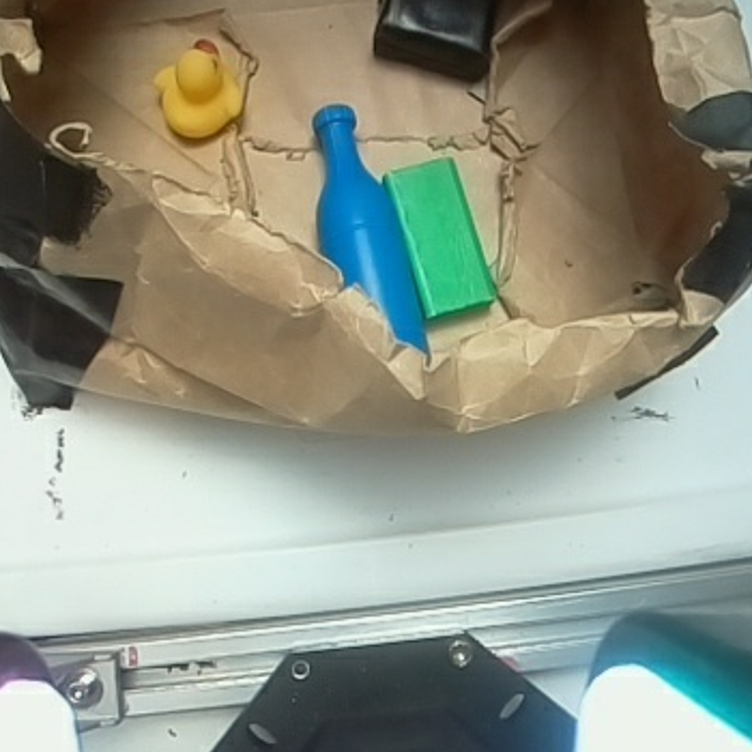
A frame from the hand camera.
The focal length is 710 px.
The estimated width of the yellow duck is 3.1 centimetres.
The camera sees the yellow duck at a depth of 27.6 centimetres.
